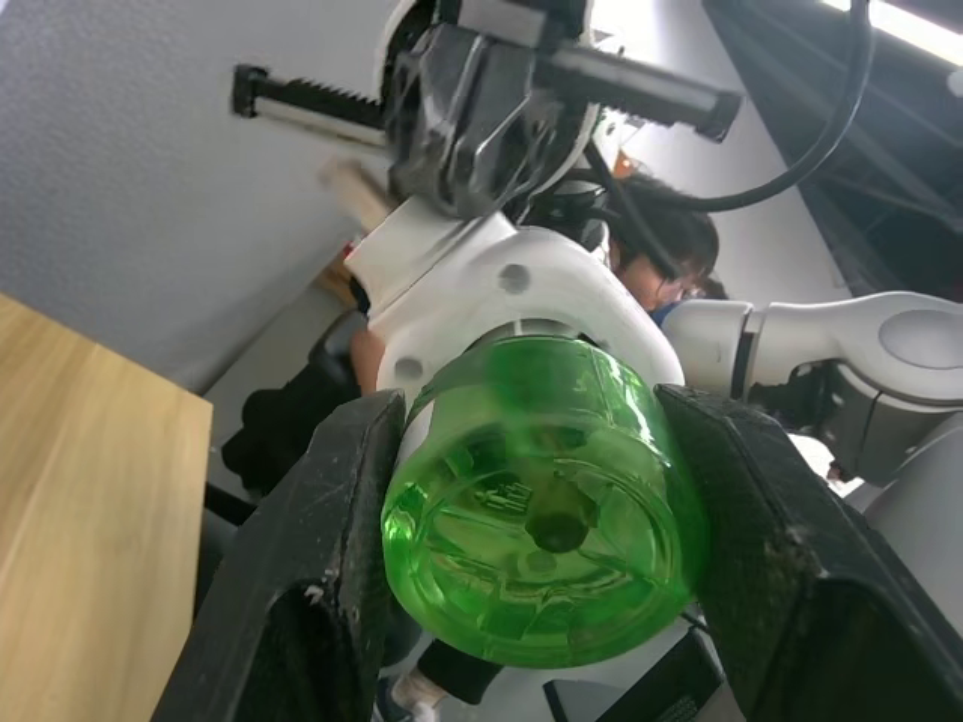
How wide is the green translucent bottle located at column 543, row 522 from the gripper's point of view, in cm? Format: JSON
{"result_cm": 4}
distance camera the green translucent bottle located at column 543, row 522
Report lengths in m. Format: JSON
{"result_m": 0.08}
